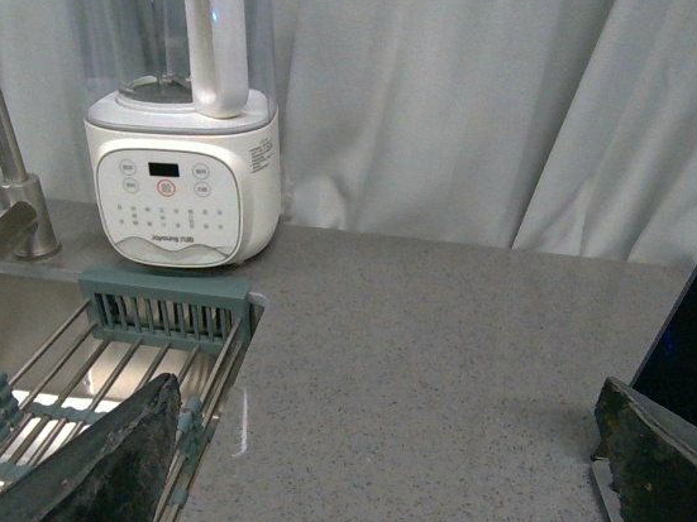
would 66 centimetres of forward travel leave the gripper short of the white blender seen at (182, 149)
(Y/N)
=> N
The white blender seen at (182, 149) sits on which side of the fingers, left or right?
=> Going by the photo, left.
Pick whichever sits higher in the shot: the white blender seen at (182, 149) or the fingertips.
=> In the shot, the white blender seen at (182, 149) appears higher than the fingertips.
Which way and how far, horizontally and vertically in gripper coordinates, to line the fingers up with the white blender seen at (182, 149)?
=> Move 15.9 centimetres to the left and 5.2 centimetres down.
